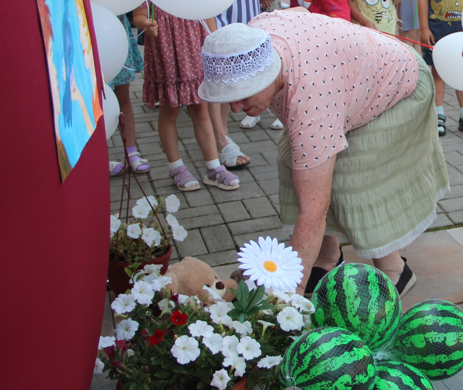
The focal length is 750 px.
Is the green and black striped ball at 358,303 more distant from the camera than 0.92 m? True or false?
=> true
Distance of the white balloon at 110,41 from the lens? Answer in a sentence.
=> I'd say 2.35 m.
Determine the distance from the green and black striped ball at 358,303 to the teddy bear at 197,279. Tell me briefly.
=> 0.63 m
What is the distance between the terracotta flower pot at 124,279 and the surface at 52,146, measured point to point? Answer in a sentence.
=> That's roughly 1.01 m.
